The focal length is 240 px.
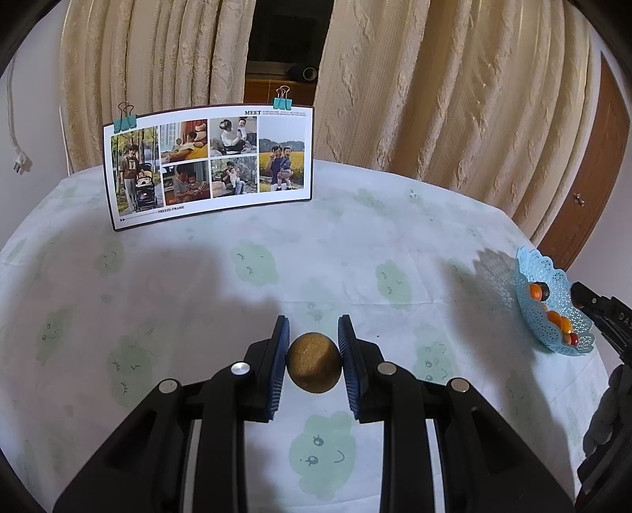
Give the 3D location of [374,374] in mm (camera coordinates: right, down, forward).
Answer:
(21, 39, 74)

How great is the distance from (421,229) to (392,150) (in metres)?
0.46

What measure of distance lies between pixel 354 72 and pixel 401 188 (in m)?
0.36

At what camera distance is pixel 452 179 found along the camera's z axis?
2.149 ft

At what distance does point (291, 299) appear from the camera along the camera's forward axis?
0.22 m

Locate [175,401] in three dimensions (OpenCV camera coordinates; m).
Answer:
(-0.042, 0.043, 0.056)

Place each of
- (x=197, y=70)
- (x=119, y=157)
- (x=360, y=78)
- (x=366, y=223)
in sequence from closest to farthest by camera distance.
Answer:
(x=119, y=157) → (x=366, y=223) → (x=197, y=70) → (x=360, y=78)

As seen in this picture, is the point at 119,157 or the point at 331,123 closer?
the point at 119,157

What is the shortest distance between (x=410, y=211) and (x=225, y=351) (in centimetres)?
36.3

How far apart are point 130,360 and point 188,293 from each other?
0.09m

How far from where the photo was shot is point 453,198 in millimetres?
473

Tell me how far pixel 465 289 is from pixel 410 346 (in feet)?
0.45

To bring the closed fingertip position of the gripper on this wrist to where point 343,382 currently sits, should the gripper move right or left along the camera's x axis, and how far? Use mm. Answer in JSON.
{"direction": "right", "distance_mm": 24}

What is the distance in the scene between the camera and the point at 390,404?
0.06 meters

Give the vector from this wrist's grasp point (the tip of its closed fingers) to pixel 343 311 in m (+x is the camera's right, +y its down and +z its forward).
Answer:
(0.028, 0.013, 0.092)

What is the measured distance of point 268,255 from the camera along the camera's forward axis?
26.1cm

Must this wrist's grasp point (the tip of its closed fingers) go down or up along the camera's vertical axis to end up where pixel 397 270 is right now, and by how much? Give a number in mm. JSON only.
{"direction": "up", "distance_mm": 22}

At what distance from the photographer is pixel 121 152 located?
20.8 cm

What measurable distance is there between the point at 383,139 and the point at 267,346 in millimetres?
604

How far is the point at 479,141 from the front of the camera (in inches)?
21.31

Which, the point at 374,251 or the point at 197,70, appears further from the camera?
the point at 197,70

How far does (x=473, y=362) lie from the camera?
19.3 centimetres

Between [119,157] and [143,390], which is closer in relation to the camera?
[143,390]

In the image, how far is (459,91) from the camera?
50.8 centimetres

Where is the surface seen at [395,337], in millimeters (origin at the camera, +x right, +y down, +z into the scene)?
(76, 71, 208)

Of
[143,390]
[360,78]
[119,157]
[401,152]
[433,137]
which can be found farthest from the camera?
[401,152]

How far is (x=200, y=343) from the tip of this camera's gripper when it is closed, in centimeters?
10.5
